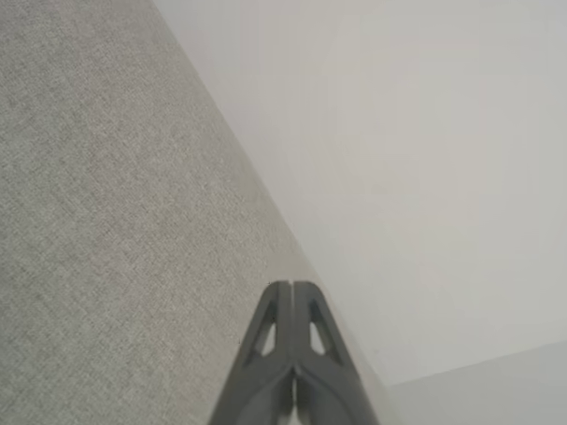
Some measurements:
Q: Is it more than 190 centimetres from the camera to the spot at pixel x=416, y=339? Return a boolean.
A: false
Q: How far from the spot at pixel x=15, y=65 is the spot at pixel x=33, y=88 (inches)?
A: approximately 0.5 inches
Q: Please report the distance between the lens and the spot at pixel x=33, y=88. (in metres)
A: approximately 0.225 metres
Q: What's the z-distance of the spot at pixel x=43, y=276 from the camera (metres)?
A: approximately 0.185 metres
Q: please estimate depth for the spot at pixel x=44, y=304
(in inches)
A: approximately 7.1 inches
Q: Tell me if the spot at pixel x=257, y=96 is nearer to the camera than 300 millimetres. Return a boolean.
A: false
